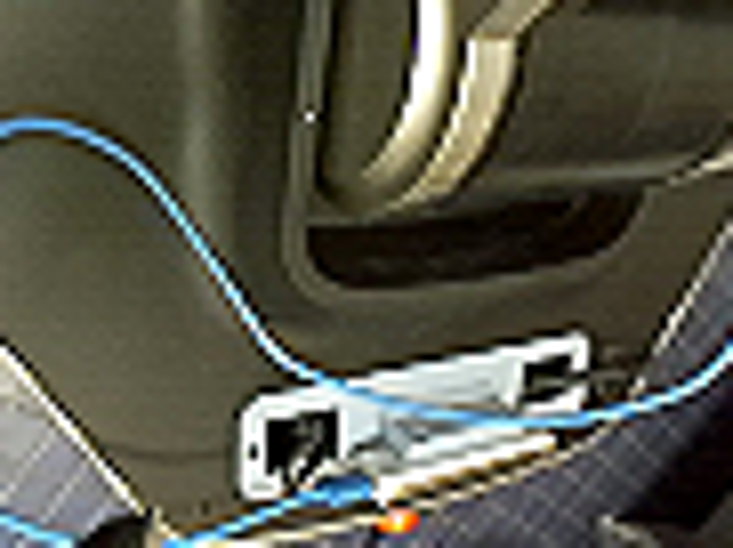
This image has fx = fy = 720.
From where the picture was taken, point [535, 189] is about 11 in away.
The z-distance from the camera to point [366, 487] is 13 in.
The real-world distance between point [205, 310] and point [366, 157] is approximately 4 in.
